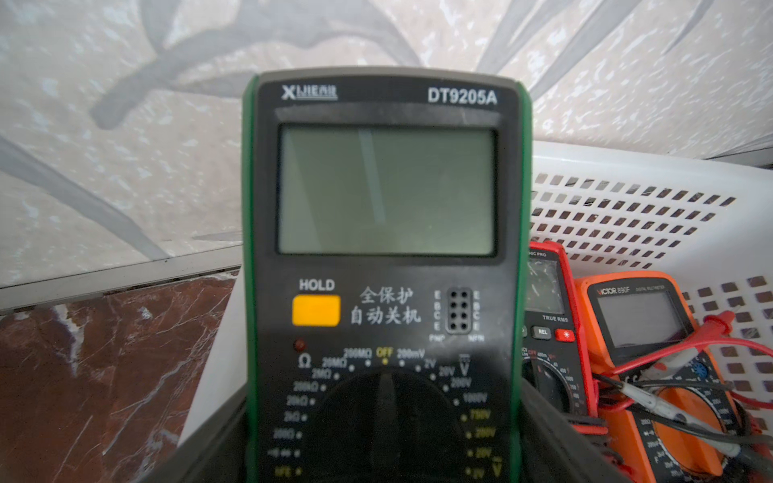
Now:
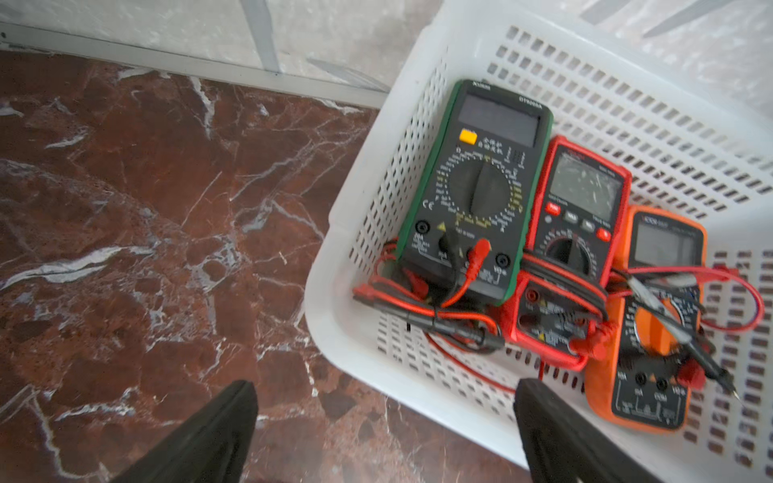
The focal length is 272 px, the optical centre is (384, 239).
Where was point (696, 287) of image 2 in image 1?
[703, 354]
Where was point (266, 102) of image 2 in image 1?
[149, 302]
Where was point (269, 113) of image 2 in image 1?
[153, 314]
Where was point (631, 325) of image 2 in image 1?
[656, 444]
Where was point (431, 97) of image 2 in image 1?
hidden
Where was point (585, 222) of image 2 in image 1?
[536, 330]
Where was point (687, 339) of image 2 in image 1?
[737, 451]
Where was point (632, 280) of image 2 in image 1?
[625, 388]
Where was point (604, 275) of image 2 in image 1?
[589, 389]
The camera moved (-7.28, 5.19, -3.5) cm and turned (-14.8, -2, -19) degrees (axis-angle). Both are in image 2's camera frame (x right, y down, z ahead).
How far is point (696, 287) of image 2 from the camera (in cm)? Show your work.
In image 1: (703, 354)
Lens distortion: small
Corrected for the turn = (703, 354) rotated by (14.8, 2, 19) degrees = (647, 370)
Shift in y = 370 - 287 = 83 px
Pixels from centre = 370 - 239 = 131 px
Depth = (focal length · move down - pixels from centre · move ahead) / shift = (272 · 5.19 - 131 · (-3.5)) / 83 = (1411.68 - (-458.5)) / 83 = 1870.18 / 83 = 22.5 cm
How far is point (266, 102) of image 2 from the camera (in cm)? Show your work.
In image 1: (149, 302)
Lens distortion: small
Corrected for the turn = (149, 302) rotated by (14.8, 2, 19) degrees = (167, 155)
Shift in x = 167 - 266 = -99 px
Pixels from centre = 167 - 384 = -217 px
Depth = (focal length · move right - pixels from centre · move ahead) / shift = (272 · (-7.28) - (-217) · (-3.5)) / (-99) = (-1980.16 - 759.5) / (-99) = -2739.66 / (-99) = 27.7 cm
